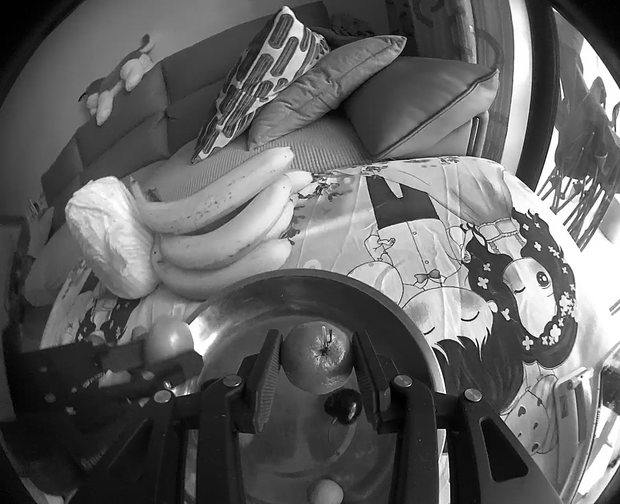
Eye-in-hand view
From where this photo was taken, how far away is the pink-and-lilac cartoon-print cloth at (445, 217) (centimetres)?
25.6cm.
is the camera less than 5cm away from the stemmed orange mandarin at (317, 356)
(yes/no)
No.
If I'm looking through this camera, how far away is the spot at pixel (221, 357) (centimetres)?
20.7cm.
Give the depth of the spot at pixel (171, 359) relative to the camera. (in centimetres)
12.1cm.
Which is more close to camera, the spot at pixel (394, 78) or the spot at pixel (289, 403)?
The spot at pixel (289, 403).
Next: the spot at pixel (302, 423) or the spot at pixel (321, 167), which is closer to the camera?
The spot at pixel (302, 423).
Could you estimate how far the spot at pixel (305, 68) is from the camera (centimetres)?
36.7cm.
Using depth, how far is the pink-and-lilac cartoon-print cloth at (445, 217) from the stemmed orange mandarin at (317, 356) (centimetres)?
24.4cm.
